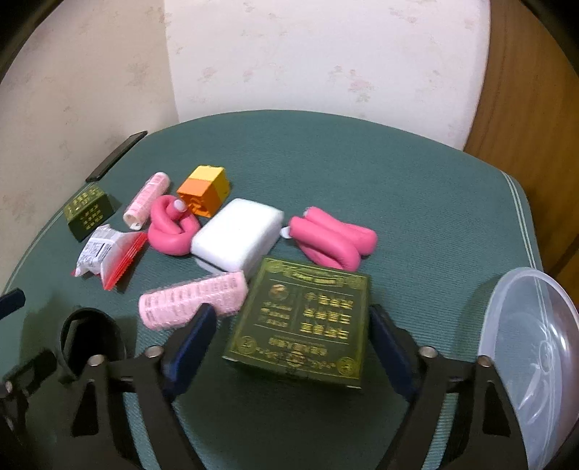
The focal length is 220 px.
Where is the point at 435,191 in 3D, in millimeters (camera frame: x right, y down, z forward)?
(161, -57, 200)

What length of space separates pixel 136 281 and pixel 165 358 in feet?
0.395

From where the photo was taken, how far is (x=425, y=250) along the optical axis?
16.4 centimetres

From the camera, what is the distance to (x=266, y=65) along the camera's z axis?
0.407m

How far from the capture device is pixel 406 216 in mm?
185

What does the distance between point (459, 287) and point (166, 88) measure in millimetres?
749

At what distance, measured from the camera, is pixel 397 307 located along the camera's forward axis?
0.138 meters

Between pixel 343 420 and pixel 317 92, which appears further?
pixel 317 92

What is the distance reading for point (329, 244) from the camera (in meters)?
0.144

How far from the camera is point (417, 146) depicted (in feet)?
0.775

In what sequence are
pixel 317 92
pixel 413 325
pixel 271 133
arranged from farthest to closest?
1. pixel 317 92
2. pixel 271 133
3. pixel 413 325

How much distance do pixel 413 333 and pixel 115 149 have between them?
0.599m

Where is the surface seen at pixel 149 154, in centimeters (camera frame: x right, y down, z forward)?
(-23.0, -14.8, 29.3)

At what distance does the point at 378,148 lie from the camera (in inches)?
9.34

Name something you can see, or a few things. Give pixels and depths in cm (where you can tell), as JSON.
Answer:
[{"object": "clear plastic bowl", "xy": [532, 362]}, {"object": "green box", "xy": [300, 318], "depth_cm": 9.7}, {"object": "white block", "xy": [235, 239], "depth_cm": 14.4}, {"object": "pink roller", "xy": [192, 300], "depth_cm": 11.2}]

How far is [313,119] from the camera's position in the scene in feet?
0.891

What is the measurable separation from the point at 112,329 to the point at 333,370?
14.6cm

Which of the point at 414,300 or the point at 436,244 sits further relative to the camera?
the point at 436,244
